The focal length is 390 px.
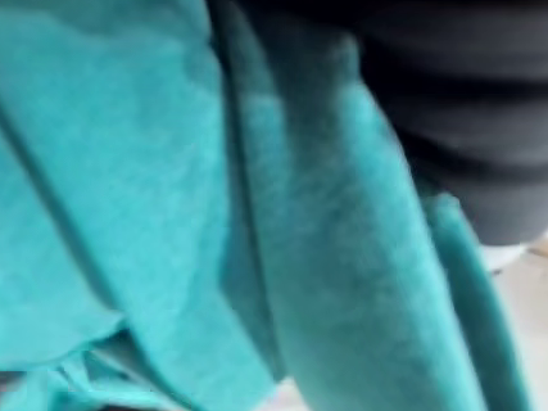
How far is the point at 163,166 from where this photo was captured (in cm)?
6.8

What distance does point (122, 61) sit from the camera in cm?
6.4

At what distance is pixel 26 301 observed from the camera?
72 mm

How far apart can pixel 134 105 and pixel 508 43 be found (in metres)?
0.06

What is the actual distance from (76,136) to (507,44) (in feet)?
0.24

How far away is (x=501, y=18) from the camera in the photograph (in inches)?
2.37

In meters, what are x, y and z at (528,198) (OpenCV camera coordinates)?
(0.051, -0.001, 0.077)

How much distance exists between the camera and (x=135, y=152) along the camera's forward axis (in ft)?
0.22

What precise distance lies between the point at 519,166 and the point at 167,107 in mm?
67

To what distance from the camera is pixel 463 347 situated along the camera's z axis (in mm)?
72

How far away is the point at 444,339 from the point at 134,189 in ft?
0.20

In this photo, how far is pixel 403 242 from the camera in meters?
0.06

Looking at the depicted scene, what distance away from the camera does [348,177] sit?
2.53 inches

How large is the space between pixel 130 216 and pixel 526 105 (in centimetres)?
7.5

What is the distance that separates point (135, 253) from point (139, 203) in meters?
0.01

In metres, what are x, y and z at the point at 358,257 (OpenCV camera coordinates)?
(0.014, 0.009, 0.064)

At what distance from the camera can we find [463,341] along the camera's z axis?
7.4 cm

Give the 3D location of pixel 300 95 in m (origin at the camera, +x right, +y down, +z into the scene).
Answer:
(0.005, -0.019, 0.067)
